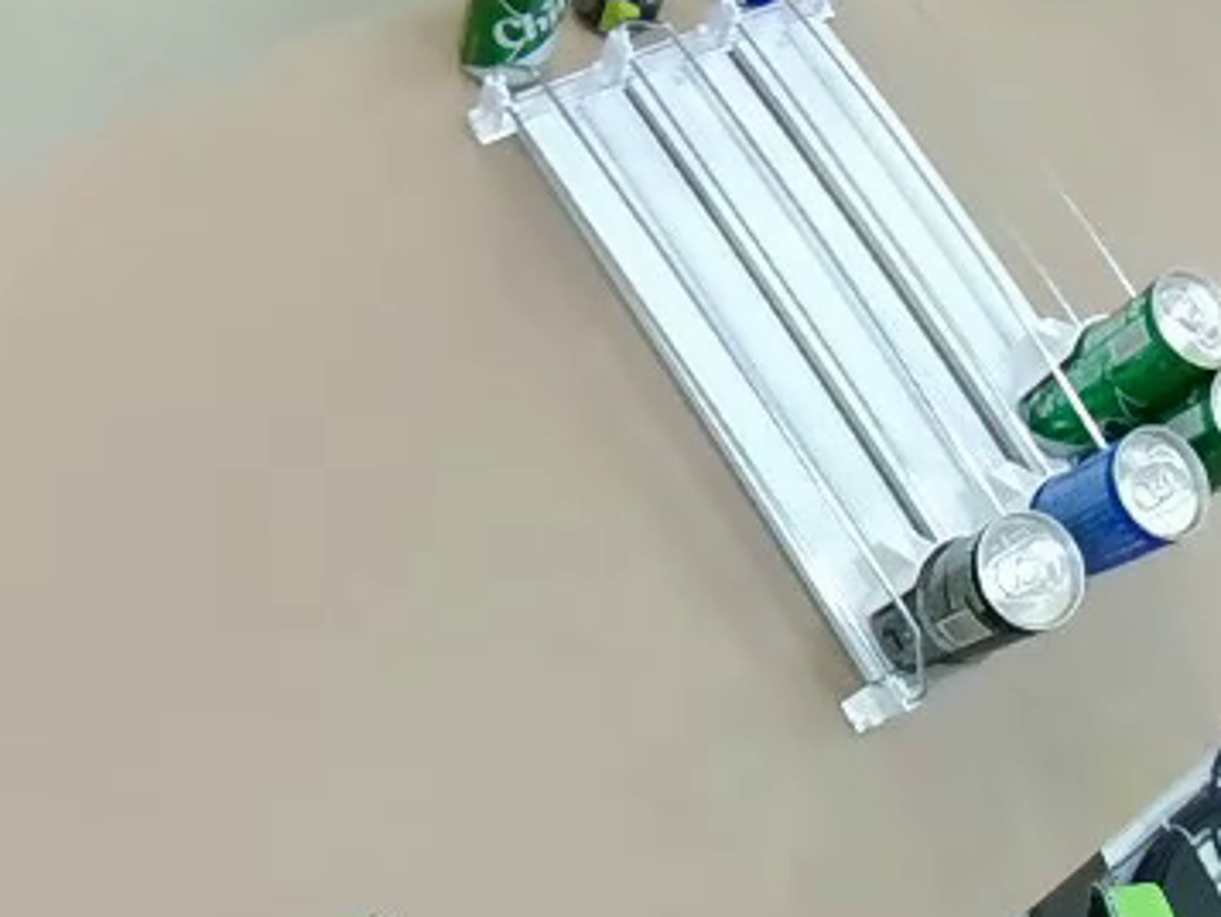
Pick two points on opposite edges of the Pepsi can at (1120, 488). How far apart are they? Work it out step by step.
Physical size ≈ 4.8 cm
Edges: (1100, 453), (1154, 549)
Apparent size = sqrt((1154 - 1100)^2 + (549 - 453)^2) = 110 px
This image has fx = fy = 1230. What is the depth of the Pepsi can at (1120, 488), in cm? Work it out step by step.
Depth = focal length * physical size / apparent size = 1230 * 4.8 / 110 = 53.7 cm
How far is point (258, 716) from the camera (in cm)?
53.2
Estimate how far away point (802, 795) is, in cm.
59.2
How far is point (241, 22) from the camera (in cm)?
157.4
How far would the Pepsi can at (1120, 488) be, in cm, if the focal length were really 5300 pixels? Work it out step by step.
Depth = focal length * physical size / apparent size = 5300 * 4.8 / 110 = 231.3 cm
